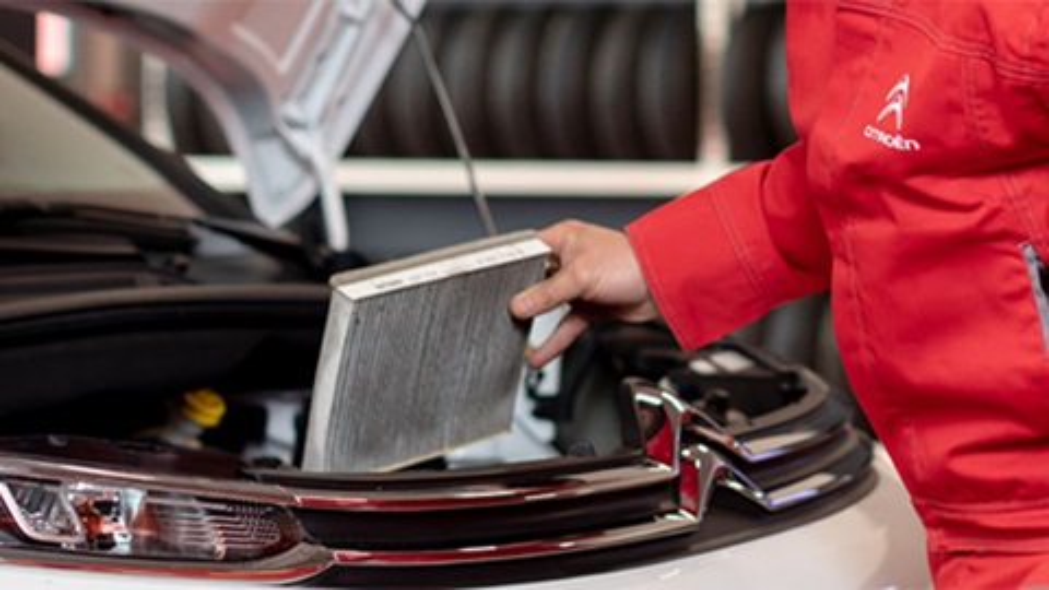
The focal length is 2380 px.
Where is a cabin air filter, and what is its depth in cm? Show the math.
Location: (420, 355)
Edge pixels: (313, 468), (534, 234)
Apparent size = sqrt((534 - 313)**2 + (468 - 234)**2) = 322 px
Real size ~ 26.0 cm
Depth = focal length * real size / apparent size = 2380 * 26.0 / 322 = 192.2 cm
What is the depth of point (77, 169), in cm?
247.6
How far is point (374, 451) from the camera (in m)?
1.957
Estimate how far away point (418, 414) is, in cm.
196.8
